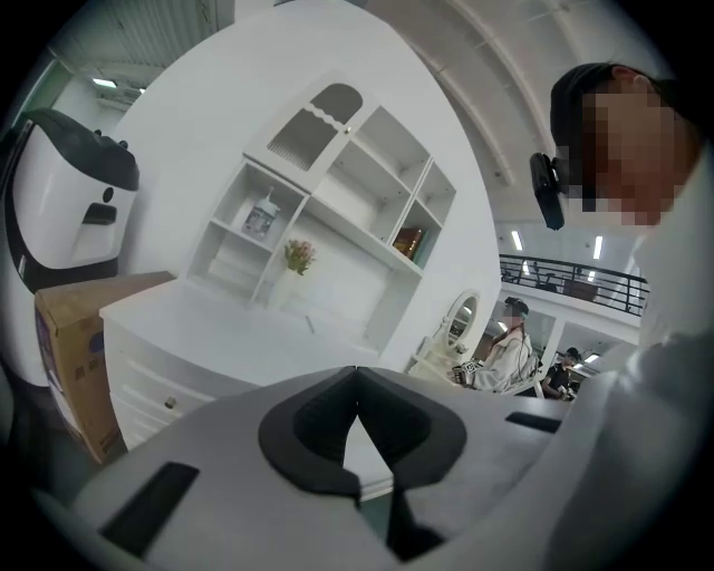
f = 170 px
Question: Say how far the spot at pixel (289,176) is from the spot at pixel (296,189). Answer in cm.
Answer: Best guess: 5.1cm.

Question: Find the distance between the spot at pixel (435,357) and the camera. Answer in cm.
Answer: It's 133.3cm away.

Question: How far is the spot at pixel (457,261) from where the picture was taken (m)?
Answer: Close to 1.397m.

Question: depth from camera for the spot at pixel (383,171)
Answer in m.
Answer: About 0.709m.

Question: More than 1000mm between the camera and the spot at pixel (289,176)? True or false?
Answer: false

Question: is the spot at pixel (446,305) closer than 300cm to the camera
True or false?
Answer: true

